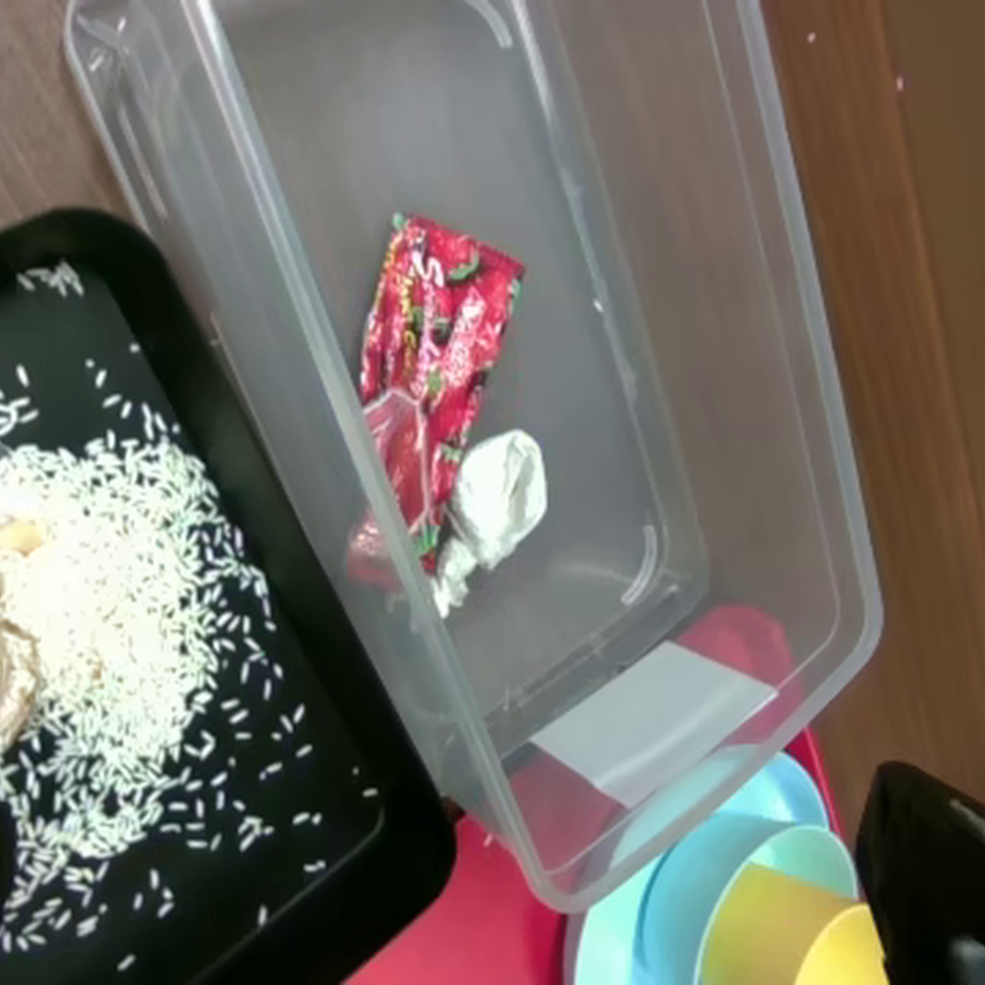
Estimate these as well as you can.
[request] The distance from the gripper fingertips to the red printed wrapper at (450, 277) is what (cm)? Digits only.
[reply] 27.2
